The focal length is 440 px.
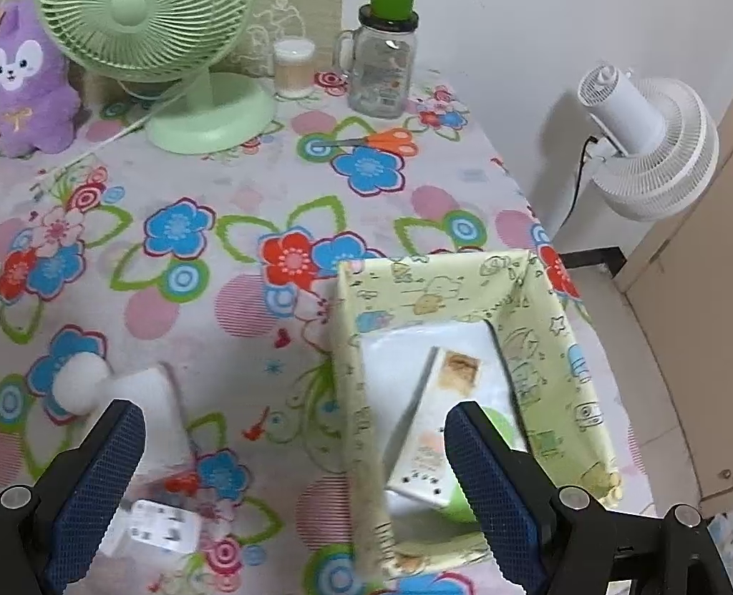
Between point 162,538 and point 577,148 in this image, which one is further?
point 577,148

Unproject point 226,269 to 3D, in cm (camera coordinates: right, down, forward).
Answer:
(-12.8, -2.5, 39.1)

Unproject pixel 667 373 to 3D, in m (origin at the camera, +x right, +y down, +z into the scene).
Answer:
(1.016, 0.250, 1.204)

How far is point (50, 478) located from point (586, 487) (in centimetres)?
28.9

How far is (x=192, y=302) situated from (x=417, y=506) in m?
0.253

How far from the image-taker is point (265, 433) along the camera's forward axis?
12.44 inches

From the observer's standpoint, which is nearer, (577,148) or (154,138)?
(154,138)

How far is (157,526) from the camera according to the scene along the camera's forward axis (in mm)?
221

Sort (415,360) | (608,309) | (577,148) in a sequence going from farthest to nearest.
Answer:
(608,309)
(577,148)
(415,360)

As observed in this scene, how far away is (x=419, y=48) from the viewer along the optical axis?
61.3cm

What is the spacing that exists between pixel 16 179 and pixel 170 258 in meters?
0.298

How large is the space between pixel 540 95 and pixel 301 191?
1.889 feet

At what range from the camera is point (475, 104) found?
73.4 cm

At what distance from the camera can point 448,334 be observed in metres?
0.370

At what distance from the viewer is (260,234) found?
41.8 cm

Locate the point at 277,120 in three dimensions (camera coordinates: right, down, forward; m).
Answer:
(-0.108, -0.226, 0.520)

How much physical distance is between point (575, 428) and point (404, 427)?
5.01 inches

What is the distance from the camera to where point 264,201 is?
0.442 m

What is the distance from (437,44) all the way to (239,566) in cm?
71.8

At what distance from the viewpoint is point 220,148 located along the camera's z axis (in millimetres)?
478

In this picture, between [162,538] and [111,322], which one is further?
[111,322]

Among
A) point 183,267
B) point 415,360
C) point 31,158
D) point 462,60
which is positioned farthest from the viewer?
point 462,60

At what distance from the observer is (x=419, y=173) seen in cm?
49.1
